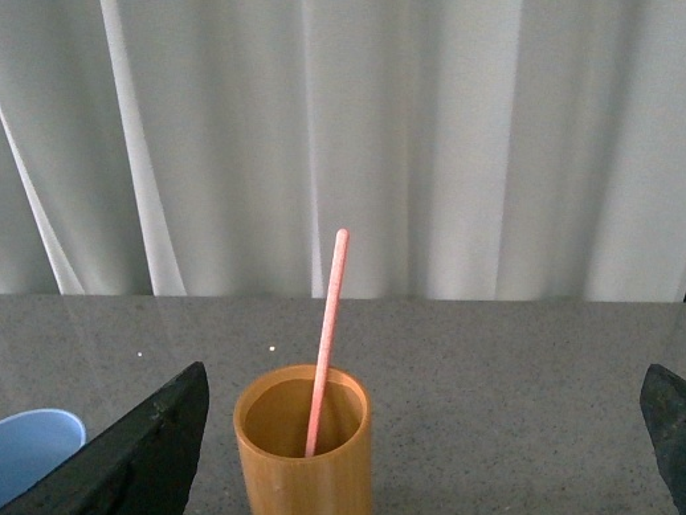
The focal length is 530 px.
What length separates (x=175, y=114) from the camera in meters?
0.545

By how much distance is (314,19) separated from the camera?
479 mm

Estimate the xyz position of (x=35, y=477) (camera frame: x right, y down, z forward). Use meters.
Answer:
(-0.205, 0.147, 0.359)

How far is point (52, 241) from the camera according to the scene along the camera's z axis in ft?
2.093

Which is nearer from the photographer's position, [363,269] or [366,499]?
[366,499]

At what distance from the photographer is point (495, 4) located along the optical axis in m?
0.463

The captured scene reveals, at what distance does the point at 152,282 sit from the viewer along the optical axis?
66.8 centimetres

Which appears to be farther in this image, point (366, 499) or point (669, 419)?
point (366, 499)

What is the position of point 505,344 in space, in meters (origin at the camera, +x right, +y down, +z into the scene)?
(0.175, 0.094, 0.558)

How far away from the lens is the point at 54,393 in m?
0.530

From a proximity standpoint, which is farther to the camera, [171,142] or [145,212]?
[145,212]

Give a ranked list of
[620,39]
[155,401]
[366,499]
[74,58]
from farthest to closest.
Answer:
[74,58] > [620,39] > [366,499] > [155,401]

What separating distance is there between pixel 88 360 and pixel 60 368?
2.7 centimetres

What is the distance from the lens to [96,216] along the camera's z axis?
63.4 cm

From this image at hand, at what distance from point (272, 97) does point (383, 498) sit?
0.409 meters

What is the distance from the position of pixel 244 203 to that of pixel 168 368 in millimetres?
205

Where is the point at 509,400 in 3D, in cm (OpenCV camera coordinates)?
(15.6, 13.4, 48.6)

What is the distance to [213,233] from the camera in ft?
2.066

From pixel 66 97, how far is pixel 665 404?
0.619 metres

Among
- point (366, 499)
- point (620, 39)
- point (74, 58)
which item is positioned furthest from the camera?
point (74, 58)

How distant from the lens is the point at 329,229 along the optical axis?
60.1 cm

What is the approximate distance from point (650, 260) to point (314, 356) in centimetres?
40.5

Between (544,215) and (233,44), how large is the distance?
0.378 m
